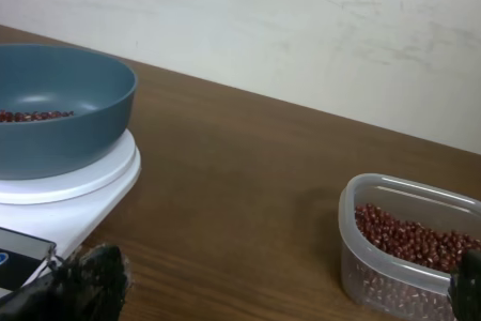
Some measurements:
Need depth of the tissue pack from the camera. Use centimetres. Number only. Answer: tissue pack not visible
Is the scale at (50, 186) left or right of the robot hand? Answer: left
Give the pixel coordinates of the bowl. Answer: (41, 121)
